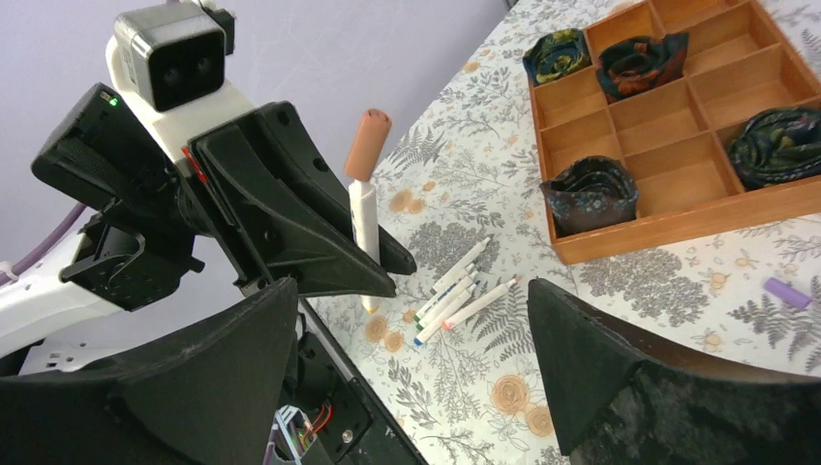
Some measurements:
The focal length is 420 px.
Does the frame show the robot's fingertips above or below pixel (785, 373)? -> above
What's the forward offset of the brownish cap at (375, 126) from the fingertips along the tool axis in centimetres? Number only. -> 6.2
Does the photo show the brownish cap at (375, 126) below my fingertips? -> no
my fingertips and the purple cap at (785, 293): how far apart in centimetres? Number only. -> 37.0
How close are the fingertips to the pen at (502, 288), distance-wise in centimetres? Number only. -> 36.6
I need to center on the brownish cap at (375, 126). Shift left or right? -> left
